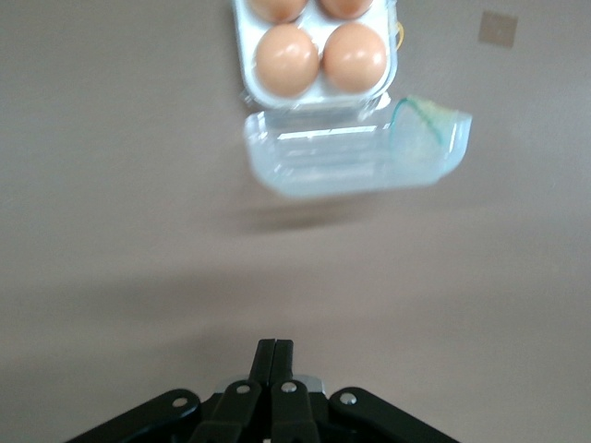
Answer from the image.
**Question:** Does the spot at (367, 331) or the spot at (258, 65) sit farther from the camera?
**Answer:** the spot at (367, 331)

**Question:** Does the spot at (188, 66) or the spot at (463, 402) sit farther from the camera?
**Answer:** the spot at (463, 402)

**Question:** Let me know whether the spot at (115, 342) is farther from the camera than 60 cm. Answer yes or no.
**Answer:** no

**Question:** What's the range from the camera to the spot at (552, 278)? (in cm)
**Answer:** 29.2 cm

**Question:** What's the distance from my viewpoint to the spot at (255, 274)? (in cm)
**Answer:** 26.8 cm

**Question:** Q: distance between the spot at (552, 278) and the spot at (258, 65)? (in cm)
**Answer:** 28.4 cm

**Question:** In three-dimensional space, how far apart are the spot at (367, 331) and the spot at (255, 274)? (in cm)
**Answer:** 10.0 cm

